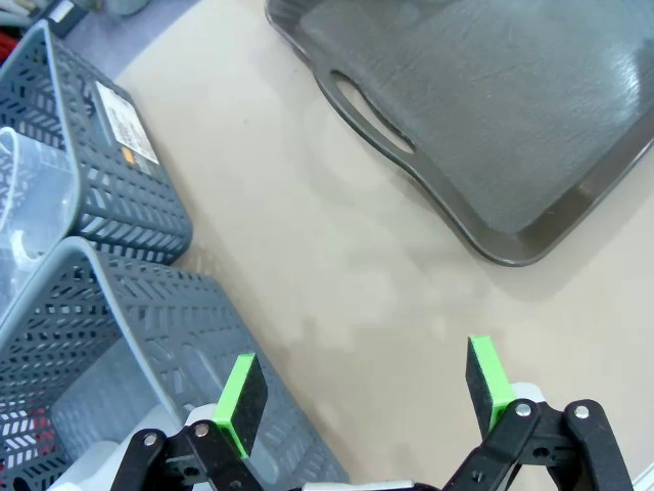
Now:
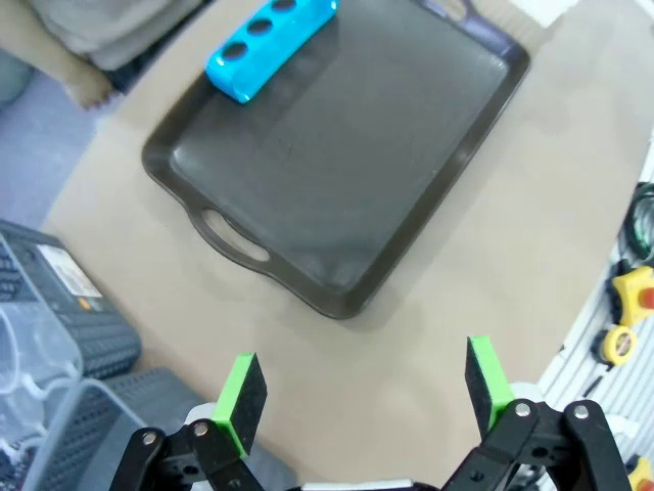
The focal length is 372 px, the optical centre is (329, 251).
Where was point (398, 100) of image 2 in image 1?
[597, 24]
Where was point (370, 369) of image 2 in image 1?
[512, 359]
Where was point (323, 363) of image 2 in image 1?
[449, 332]
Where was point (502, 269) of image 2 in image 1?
out of view
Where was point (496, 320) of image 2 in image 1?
out of view
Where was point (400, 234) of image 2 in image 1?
[597, 173]
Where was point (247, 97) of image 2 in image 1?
out of view
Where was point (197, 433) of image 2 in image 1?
on the gripper
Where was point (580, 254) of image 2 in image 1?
out of view
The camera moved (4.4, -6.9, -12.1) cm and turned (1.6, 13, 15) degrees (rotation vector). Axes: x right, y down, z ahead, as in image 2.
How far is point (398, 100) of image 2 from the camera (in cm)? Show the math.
Same point in image 1: (597, 24)
Lens distortion: too large to triangulate
Depth by eye ≈ 37.9 cm
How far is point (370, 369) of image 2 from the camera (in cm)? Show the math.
Same point in image 1: (512, 359)
Lens distortion: too large to triangulate
Depth by eye ≈ 36.2 cm
